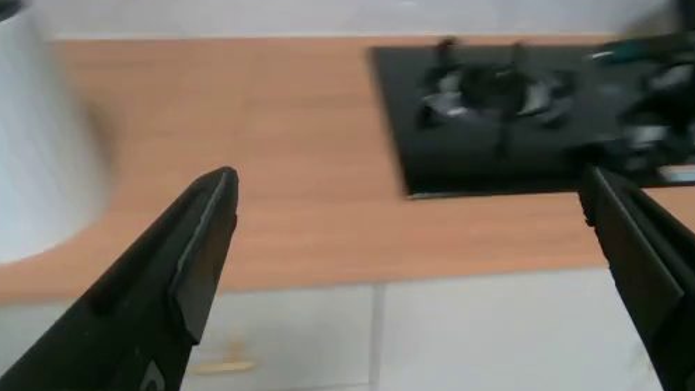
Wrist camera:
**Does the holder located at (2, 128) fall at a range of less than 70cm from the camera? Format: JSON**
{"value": true}

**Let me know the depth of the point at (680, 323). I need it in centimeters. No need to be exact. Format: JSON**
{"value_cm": 8}

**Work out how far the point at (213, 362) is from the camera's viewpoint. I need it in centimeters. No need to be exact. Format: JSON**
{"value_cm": 52}

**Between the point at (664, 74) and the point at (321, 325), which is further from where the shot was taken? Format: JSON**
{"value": "point at (664, 74)"}

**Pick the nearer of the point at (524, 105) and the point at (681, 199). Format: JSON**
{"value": "point at (681, 199)"}

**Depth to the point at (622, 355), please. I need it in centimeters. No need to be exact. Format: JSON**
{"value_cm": 61}

